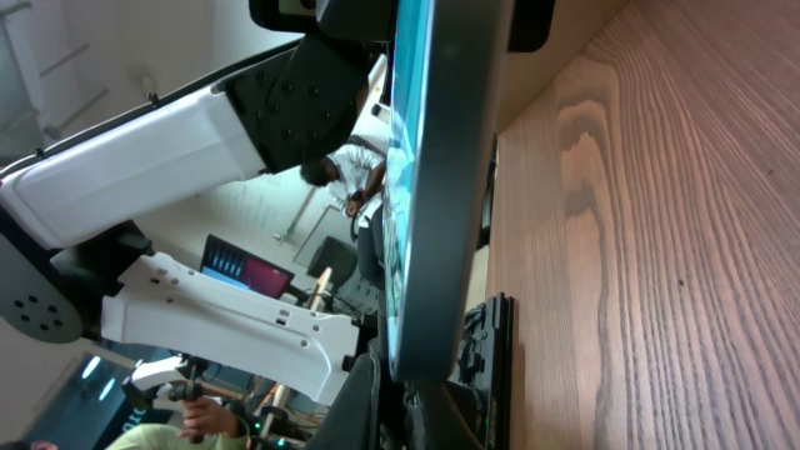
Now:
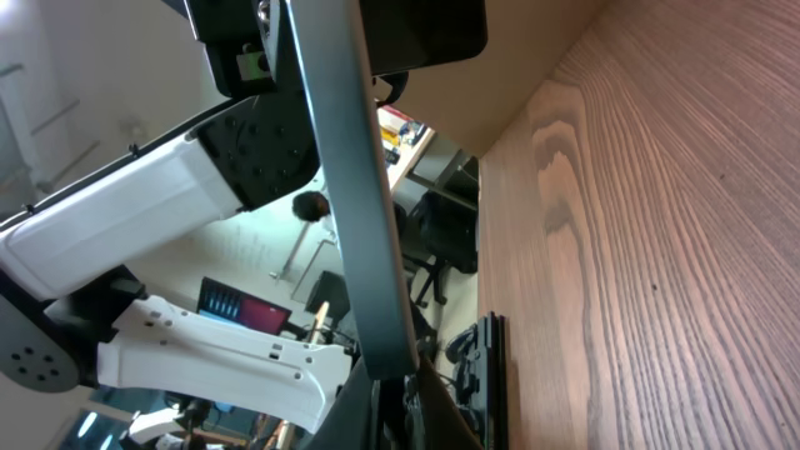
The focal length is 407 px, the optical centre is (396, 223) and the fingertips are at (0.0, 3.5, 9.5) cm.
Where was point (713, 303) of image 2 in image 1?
[746, 304]
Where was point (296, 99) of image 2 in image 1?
[335, 56]
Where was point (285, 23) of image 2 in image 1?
out of view
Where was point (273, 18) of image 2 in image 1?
out of view
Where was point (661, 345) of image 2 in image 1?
[683, 343]
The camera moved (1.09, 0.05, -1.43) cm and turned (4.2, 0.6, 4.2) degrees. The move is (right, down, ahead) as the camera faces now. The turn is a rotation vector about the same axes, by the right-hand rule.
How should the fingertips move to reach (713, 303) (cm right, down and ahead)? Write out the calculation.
In image 1: (746, 304)
Lens distortion: small
Without the rotation = (746, 304) rotated by (-4.2, -0.6, -4.2) degrees = (750, 309)
Disparity in x = 750 − 713 = 37 px
Pixels from centre = 750 − 396 = 354 px
Depth = (focal length × move right − pixels from centre × move ahead) / disparity = (407 × 1.09 − 354 × (-1.43)) / 37 = (443.63 − (-506.22)) / 37 = 949.85 / 37 = 25.7 cm
Right of the camera ≈ 20.3 cm
Down from the camera ≈ 5.1 cm
Offset = (right, down, depth) − fingertips = (20.3, 5.1, 25.7) − (0.0, 3.5, 9.5) = (20.3, 1.6, 16.2) cm
Would closing now pinch that exact spot? no
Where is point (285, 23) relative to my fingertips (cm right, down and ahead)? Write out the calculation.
In image 1: out of view, so can't triangulate
Depth by eye ≈ 9.9 cm
Right of the camera = (x − centre x) × depth / focal length = (285 − 396) × 9.9 / 407 = -2.7 cm
Down from the camera = (y − centre y) × depth / focal length = (23 − 223) × 9.9 / 407 = -4.9 cm
Offset = (right, down, depth) − fingertips = (-2.7, -4.9, 9.9) − (0.0, 3.5, 9.5) = (-2.7, -8.4, 0.4) cm
Would closing now pinch that exact spot? no
